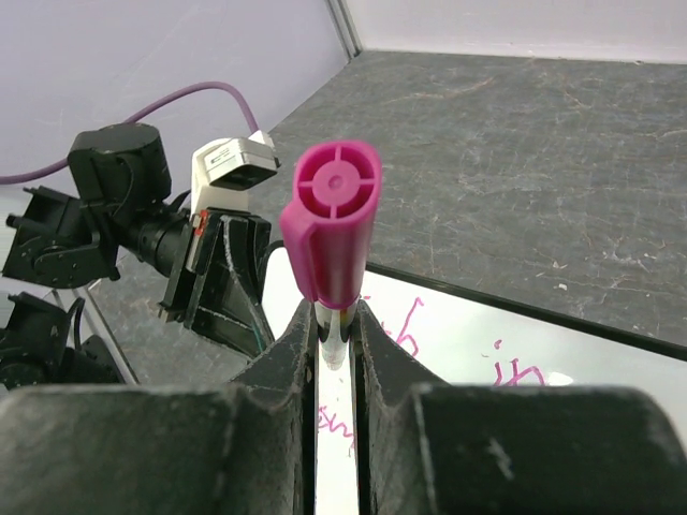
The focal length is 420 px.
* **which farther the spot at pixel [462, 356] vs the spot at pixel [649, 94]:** The spot at pixel [649, 94].
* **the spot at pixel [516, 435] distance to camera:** 1.3 inches.
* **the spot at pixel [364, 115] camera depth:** 27.7 inches.
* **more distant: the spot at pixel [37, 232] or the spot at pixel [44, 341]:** The spot at pixel [44, 341].
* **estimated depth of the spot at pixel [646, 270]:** 14.1 inches.
